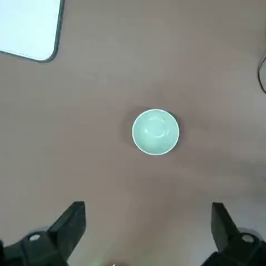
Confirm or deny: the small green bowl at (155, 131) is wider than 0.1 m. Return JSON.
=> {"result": true}
